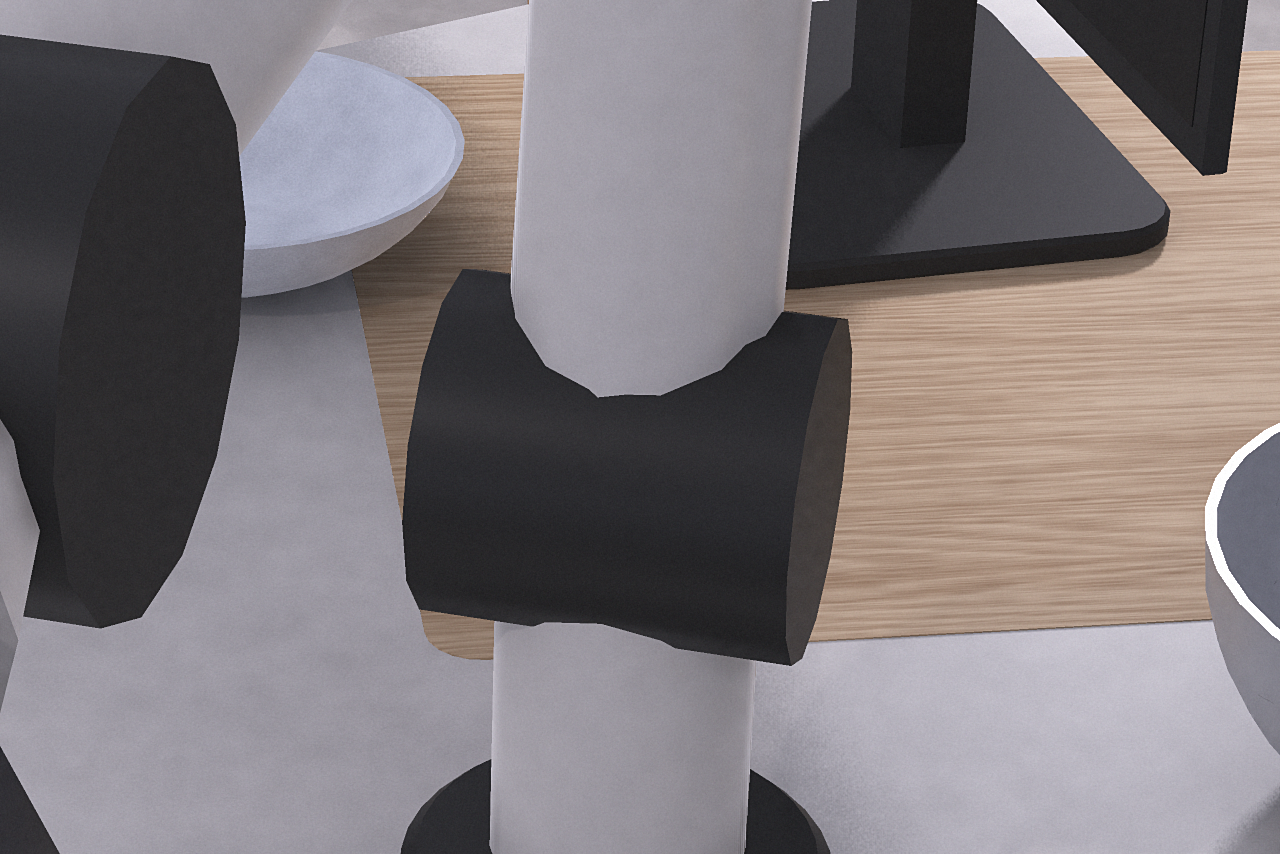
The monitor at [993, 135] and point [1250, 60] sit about 0.5 ft from each other.
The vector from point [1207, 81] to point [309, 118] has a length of 1.3 ft.
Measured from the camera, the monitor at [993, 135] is 4.5 ft away.
